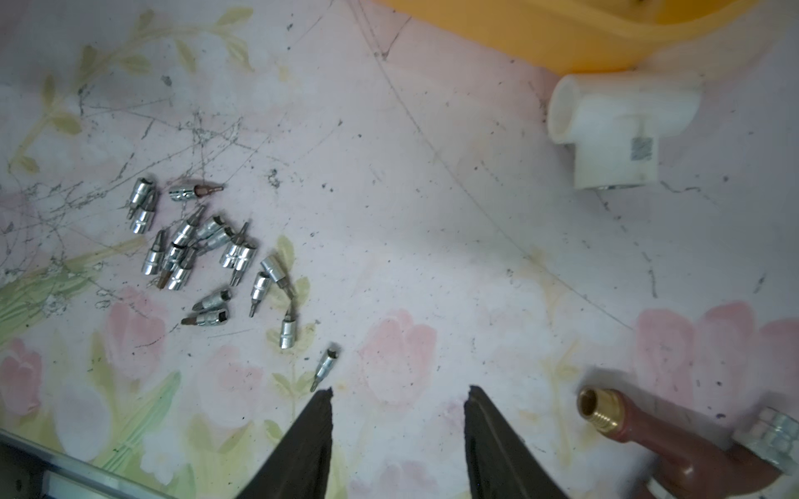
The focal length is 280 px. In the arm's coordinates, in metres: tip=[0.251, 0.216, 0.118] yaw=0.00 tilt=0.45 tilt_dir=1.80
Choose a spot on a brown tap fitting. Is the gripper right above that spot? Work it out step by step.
Brown tap fitting: pixel (691, 449)
Going straight down, the gripper lands at: (414, 316)
Gap right in the image ≈ 0.163 m
Gap up in the image ≈ -0.063 m
Image right, in the arm's axes = (cos(yaw), sin(yaw)) = (cos(0.00), sin(0.00)) = (1.000, 0.000)
Image up, in the arm's axes = (-sin(yaw), cos(yaw)) = (0.000, 1.000)
Move = gap right × image right + gap up × image up = 0.163 × (1.000, 0.000) + (-0.063) × (0.000, 1.000) = (0.163, -0.063) m
Goal = tip + move = (0.251, 0.216) + (0.163, -0.063) = (0.414, 0.153) m
Distance to move = √(0.163² + (-0.063)²) = 0.175 m
Lined up (within 0.02 m)? 0.175 ≥ 0.02, so no
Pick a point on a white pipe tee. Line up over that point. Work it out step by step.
White pipe tee: pixel (618, 130)
Going straight down, the gripper lands at: (414, 316)
Gap right in the image ≈ 0.105 m
Gap up in the image ≈ 0.103 m
Image right, in the arm's axes = (cos(yaw), sin(yaw)) = (cos(0.00), sin(0.00)) = (1.000, 0.000)
Image up, in the arm's axes = (-sin(yaw), cos(yaw)) = (0.000, 1.000)
Move = gap right × image right + gap up × image up = 0.105 × (1.000, 0.000) + 0.103 × (0.000, 1.000) = (0.105, 0.103) m
Goal = tip + move = (0.251, 0.216) + (0.105, 0.103) = (0.356, 0.319) m
Distance to move = √(0.105² + 0.103²) = 0.147 m
Lined up to begin with (within 0.02 m)? 0.147 ≥ 0.02, so no
